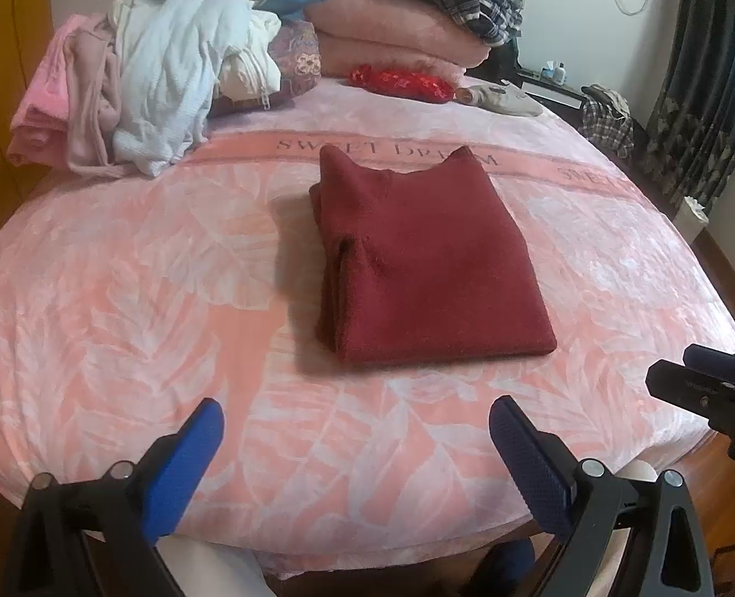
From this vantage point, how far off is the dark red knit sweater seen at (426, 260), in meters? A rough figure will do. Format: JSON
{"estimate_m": 0.32}
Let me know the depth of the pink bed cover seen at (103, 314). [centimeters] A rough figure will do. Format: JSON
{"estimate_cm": 30}
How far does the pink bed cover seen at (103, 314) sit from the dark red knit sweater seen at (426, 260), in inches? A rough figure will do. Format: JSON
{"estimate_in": 15}
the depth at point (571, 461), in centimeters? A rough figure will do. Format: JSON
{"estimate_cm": 7}
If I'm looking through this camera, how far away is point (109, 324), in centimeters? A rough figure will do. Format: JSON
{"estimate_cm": 29}
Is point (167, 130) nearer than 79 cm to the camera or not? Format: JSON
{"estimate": true}
